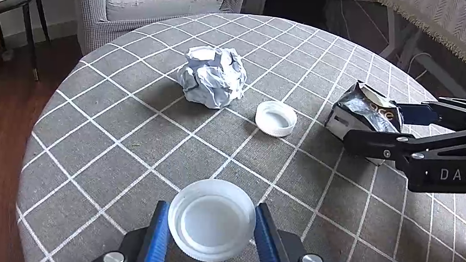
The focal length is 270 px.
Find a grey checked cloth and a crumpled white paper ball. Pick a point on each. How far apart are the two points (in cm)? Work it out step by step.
Grey checked cloth: at (127, 132), depth: about 17.7 cm
Crumpled white paper ball: at (212, 77), depth: about 18.0 cm
Difference in the image plane: about 7.0 cm
Depth difference = 18.0 - 17.7 = 0.3 cm
Distance = sqrt(difference in the image plane^2 + depth difference^2) = sqrt(7.0^2 + 0.3^2) = 7.0 cm
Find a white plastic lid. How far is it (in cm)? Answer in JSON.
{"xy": [212, 221], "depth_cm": 12.5}
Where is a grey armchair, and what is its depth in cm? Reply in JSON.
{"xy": [163, 1], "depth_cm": 88.3}
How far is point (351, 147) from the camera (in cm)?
17.4
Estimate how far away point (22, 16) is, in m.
1.151
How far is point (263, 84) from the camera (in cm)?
23.8
